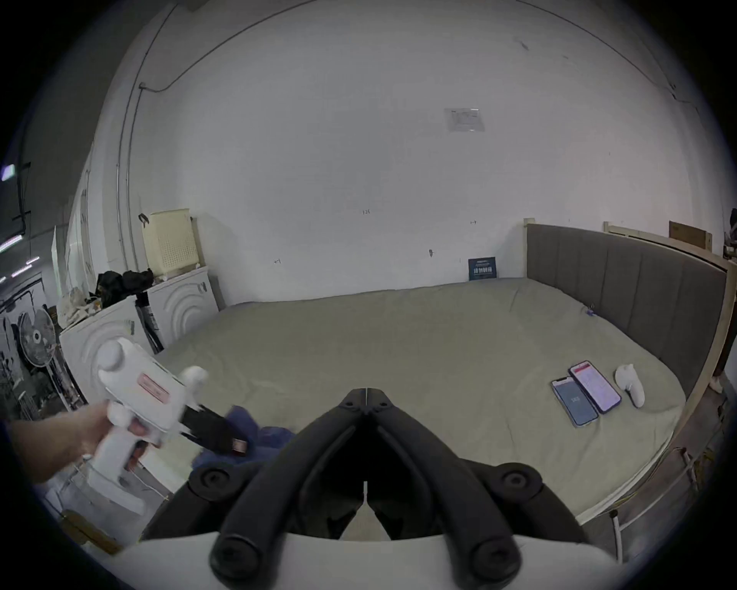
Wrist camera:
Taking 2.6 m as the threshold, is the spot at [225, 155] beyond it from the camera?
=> No.
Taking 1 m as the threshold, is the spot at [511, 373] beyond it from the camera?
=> No.
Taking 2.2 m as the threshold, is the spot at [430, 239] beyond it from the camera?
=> No.
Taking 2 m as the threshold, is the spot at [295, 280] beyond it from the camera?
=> No.
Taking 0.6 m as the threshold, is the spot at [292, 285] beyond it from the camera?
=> Yes.
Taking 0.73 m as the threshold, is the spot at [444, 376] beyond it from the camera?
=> No.
